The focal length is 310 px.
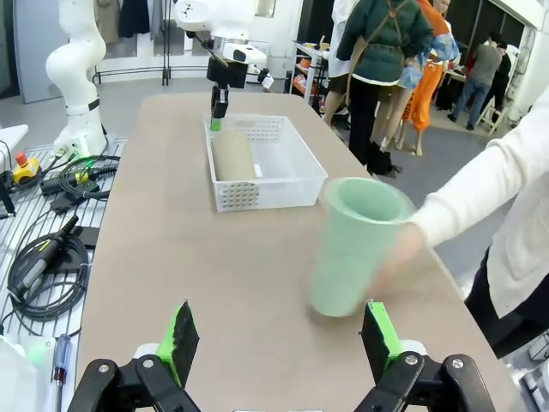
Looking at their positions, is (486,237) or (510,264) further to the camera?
(486,237)

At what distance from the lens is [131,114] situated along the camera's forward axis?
108.61 inches

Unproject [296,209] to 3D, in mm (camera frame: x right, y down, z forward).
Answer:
(39, -14, 595)

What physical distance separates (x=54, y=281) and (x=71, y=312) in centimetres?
10.0

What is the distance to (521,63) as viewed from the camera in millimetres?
4008

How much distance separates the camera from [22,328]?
1.436 ft

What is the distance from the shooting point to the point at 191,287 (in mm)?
426

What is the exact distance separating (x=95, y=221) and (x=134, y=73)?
3734 millimetres

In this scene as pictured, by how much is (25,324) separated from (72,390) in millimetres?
191

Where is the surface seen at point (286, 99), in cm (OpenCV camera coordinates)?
(4.0, -43.1, 108.5)

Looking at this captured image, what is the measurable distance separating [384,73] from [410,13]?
463 mm

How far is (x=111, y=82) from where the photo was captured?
3.504 m

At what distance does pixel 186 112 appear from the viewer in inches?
35.35

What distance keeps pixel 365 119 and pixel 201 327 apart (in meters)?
2.023

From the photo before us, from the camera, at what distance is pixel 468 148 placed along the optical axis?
3.362 metres

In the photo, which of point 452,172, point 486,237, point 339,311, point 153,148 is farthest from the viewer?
point 452,172

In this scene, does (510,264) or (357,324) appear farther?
(510,264)

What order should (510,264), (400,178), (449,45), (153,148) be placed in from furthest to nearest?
1. (400,178)
2. (449,45)
3. (153,148)
4. (510,264)

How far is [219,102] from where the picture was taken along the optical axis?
2.057ft

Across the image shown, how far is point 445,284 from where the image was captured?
1.593 feet

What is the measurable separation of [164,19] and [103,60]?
958 mm

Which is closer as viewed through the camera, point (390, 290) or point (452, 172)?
point (390, 290)

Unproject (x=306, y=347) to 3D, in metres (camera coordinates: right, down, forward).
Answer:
(0.040, 0.170, 0.378)
